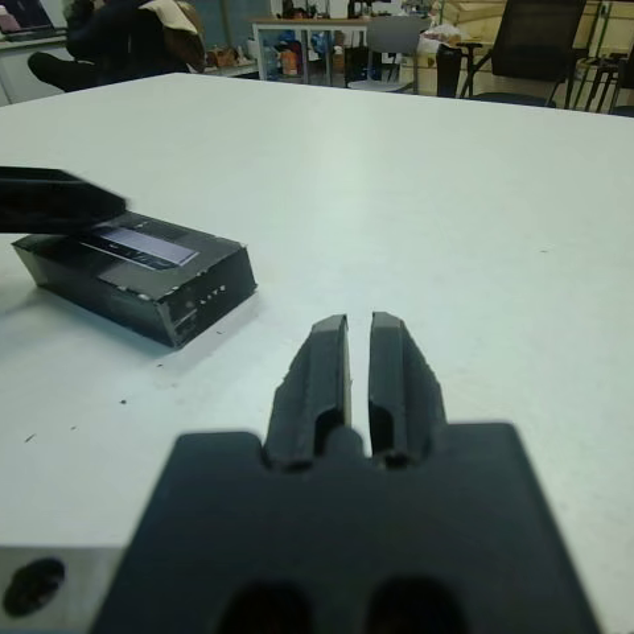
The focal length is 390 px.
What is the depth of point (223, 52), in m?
3.489
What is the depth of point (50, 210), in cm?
18.8
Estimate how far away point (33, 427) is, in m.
0.141
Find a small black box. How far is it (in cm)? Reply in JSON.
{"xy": [163, 278], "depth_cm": 17.0}
